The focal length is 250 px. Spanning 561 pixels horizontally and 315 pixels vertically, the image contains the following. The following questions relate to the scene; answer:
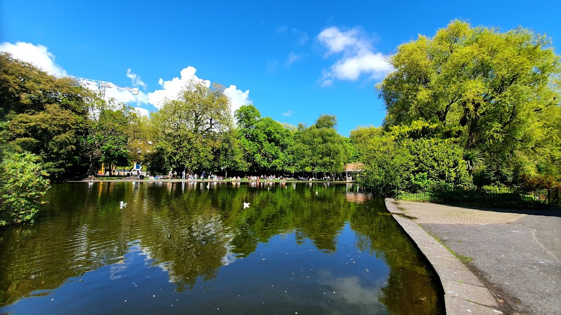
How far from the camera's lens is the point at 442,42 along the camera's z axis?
2641 cm

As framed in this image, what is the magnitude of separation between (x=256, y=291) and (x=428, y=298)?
11.5 feet

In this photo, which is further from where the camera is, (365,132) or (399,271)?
(365,132)

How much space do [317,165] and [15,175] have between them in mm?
50988

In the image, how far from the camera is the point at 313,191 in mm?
30962

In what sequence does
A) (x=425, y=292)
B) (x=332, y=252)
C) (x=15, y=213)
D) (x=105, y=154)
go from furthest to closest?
(x=105, y=154), (x=15, y=213), (x=332, y=252), (x=425, y=292)

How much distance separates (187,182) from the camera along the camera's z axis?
1554 inches

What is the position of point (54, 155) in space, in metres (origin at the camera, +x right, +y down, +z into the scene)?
(-30.39, -0.21, 34.25)

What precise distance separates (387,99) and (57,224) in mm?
30014

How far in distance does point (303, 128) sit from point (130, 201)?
56.5 meters

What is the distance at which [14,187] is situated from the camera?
8.63m

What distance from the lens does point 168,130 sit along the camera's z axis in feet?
144

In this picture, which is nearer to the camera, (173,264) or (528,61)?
(173,264)

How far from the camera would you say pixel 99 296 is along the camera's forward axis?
4.96 meters

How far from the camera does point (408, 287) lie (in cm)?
562

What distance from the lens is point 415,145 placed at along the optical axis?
77.9 feet

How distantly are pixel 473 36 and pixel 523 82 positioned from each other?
22.6ft

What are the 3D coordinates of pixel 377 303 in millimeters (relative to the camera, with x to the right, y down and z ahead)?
(1874, 2836, 4917)

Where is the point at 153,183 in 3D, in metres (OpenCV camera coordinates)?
(-17.75, 3.70, 35.56)

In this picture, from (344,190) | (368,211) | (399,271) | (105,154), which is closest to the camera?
(399,271)

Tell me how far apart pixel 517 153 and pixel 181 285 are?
31.0m

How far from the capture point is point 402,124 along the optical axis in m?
26.6

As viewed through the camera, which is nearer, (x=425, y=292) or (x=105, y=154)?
(x=425, y=292)
